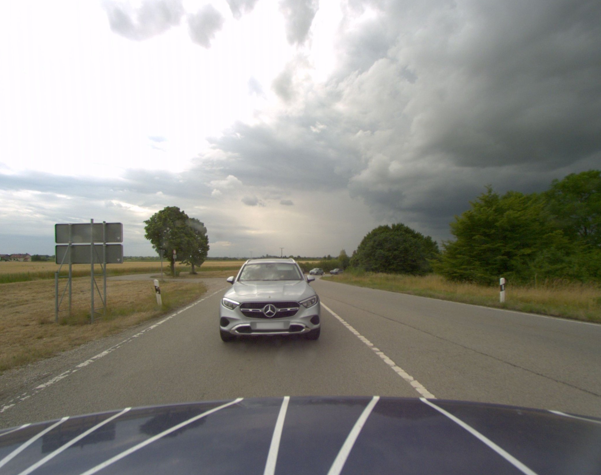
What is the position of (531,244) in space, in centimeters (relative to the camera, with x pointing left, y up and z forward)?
(-1432, -52, 1731)

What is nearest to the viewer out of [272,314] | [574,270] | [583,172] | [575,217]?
[272,314]

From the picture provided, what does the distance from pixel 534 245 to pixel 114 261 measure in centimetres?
2263

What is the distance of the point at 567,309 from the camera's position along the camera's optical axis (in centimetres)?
977

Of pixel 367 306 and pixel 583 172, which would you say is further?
pixel 583 172

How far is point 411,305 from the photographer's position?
10.4m

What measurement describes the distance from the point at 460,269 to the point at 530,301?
27.9 feet

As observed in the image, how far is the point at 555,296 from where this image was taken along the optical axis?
10.2 meters

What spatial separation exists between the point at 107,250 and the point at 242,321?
6.03 m

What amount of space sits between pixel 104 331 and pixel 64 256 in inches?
121

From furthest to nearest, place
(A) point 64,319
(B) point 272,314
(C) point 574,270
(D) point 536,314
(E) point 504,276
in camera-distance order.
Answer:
(E) point 504,276
(C) point 574,270
(D) point 536,314
(A) point 64,319
(B) point 272,314

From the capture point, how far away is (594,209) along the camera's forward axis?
1849cm

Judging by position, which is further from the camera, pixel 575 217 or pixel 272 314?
pixel 575 217

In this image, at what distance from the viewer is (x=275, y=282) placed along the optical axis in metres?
6.83

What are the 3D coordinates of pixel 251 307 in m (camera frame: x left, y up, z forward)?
(0.83, -1.19, 4.34)

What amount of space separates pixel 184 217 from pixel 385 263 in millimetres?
25841

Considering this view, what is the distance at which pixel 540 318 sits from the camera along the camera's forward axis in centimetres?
832

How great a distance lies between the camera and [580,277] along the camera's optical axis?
562 inches

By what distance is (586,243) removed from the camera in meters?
18.9

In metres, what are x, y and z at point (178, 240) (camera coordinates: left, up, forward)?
(14.11, -0.39, 29.82)

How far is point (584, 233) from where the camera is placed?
816 inches

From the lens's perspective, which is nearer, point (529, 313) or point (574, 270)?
point (529, 313)

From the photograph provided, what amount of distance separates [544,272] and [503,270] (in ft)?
11.3
